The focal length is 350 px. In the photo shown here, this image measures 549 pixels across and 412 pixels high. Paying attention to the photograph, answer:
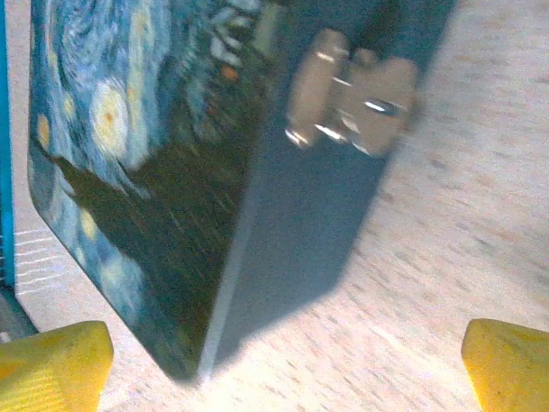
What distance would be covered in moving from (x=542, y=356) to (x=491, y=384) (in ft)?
0.061

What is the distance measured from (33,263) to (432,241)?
0.464 meters

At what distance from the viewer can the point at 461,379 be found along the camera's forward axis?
0.392 feet

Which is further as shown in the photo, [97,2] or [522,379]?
[97,2]

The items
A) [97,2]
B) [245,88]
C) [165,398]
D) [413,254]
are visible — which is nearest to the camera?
[245,88]

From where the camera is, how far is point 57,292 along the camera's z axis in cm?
38.4

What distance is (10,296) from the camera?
54.4 centimetres

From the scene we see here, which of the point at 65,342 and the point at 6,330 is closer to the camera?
the point at 65,342

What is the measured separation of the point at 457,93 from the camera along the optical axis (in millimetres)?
111

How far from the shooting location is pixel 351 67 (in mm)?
76

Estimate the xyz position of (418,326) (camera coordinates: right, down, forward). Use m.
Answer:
(0.053, 0.044, 0.127)

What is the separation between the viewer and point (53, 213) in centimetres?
14.3

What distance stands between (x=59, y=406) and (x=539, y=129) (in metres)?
0.139

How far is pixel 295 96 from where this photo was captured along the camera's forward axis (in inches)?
2.69

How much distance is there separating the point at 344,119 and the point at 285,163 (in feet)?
0.063

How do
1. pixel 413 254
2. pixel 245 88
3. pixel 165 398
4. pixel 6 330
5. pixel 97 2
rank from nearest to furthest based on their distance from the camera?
pixel 245 88 < pixel 97 2 < pixel 413 254 < pixel 165 398 < pixel 6 330

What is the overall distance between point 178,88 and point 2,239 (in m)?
0.610

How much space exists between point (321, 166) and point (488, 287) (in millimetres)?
72

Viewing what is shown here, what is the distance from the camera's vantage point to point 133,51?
0.091m

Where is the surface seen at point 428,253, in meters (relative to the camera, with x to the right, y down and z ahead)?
(0.054, 0.017, 0.122)

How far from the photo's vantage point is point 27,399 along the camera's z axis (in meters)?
0.067

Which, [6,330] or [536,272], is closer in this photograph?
[536,272]

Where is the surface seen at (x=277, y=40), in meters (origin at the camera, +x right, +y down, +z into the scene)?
(0.001, -0.029, 0.062)
